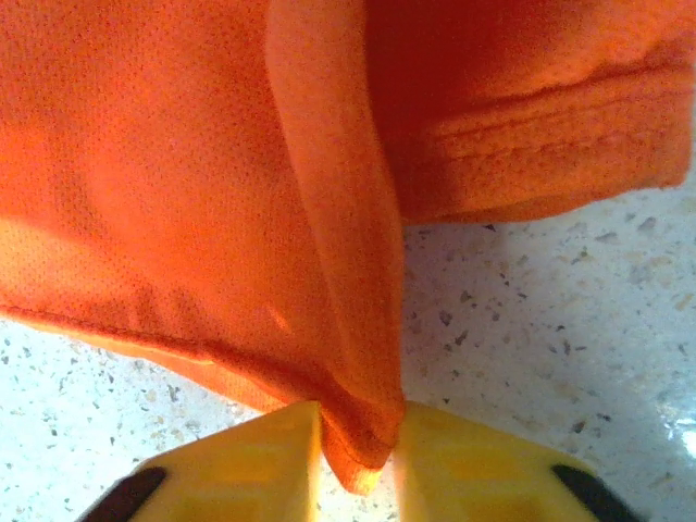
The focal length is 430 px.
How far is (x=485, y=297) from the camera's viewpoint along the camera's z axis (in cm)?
8.6

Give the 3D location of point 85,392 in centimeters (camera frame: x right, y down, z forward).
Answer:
(-7.6, 3.6, 12.1)

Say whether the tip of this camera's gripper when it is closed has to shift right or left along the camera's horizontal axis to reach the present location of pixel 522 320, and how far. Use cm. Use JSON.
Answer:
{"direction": "right", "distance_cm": 3.3}

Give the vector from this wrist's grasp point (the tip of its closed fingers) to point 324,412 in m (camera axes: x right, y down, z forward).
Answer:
(-0.007, -0.002, 0.002)

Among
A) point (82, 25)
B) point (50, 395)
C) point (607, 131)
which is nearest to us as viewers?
point (607, 131)

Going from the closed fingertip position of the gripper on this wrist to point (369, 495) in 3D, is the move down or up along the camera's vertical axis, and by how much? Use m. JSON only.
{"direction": "down", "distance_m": 0.020}

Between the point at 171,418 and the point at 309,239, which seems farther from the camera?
the point at 171,418

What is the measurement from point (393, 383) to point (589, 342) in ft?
0.129

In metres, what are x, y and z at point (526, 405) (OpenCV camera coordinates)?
(0.036, 0.029, 0.087)

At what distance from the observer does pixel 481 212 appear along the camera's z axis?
0.082 metres

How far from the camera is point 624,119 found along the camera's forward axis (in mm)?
73

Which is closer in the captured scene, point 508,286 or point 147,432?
point 508,286

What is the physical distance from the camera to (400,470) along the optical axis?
0.071 m

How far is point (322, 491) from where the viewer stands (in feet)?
0.341

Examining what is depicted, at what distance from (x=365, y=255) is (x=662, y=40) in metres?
0.062

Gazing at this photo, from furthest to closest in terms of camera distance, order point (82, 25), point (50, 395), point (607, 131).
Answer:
1. point (50, 395)
2. point (82, 25)
3. point (607, 131)

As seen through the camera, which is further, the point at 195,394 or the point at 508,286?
the point at 195,394

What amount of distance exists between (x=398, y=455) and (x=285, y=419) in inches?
0.88

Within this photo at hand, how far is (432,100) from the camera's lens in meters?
0.081

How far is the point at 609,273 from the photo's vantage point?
79 millimetres

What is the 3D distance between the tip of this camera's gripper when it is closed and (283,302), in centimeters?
3.1

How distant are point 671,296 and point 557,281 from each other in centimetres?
1.9

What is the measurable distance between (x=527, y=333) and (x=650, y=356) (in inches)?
0.86

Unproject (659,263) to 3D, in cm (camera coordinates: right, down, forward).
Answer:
(5.6, 0.0, 7.7)

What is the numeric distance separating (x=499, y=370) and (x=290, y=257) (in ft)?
0.165

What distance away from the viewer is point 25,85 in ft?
0.345

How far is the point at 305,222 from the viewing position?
93 millimetres
